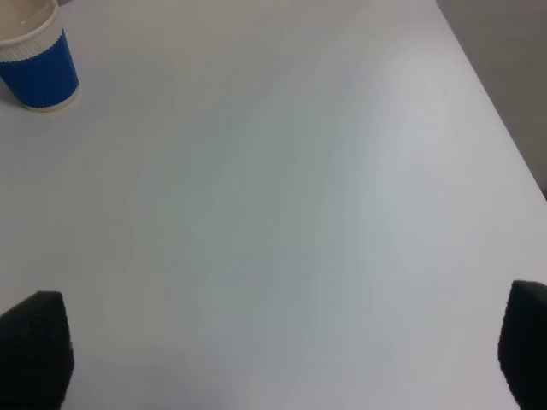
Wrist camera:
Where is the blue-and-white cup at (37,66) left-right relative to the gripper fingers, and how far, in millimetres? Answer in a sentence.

The side-to-side move that centers the gripper on the blue-and-white cup at (37,66) is 198 millimetres left.

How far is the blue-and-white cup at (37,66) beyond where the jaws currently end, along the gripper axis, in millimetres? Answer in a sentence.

The remaining forward travel before the fingers are even with the blue-and-white cup at (37,66) is 345 millimetres.

